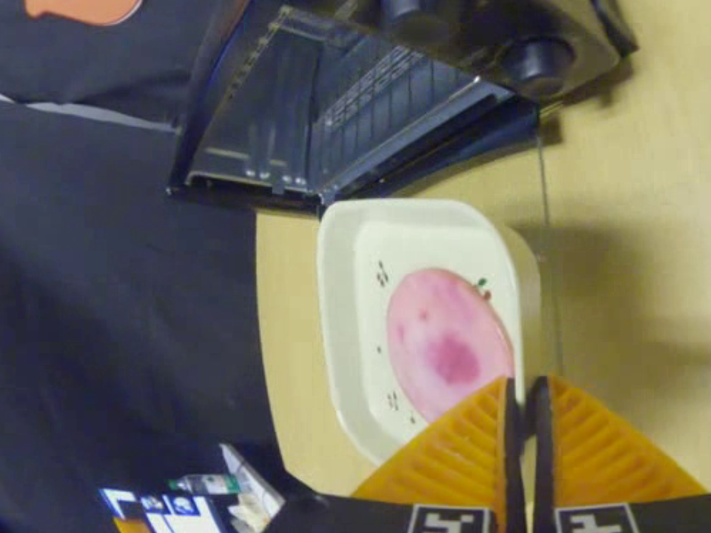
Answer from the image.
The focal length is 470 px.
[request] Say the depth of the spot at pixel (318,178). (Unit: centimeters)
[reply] 43.6 centimeters
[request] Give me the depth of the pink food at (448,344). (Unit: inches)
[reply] 7.3 inches
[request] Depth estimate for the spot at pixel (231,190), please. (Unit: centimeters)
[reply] 42.2 centimeters
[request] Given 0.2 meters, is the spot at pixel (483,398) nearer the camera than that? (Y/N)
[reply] Y
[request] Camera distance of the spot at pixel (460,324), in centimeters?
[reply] 17.7 centimeters
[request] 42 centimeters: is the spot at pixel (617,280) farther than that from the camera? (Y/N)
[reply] N
